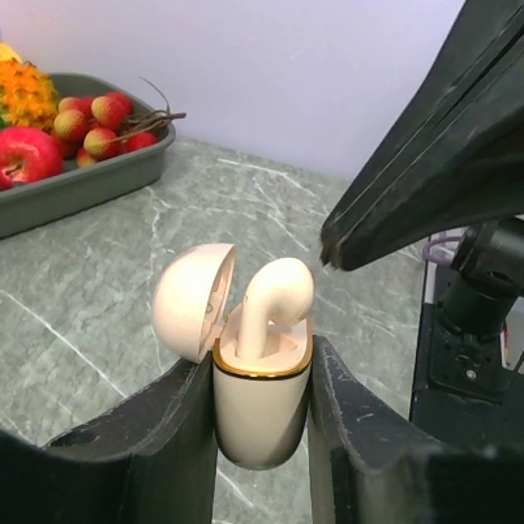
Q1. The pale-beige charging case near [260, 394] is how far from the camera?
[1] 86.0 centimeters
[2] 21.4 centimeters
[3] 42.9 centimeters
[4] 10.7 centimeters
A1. [4] 10.7 centimeters

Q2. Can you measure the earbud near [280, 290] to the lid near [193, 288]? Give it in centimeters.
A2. 1.9 centimeters.

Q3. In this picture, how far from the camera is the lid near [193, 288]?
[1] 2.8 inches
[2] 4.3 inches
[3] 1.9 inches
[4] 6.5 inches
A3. [2] 4.3 inches

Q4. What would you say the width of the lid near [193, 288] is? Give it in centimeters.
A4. 1.7 centimeters.

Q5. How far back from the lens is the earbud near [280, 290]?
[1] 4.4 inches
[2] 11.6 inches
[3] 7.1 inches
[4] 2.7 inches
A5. [1] 4.4 inches

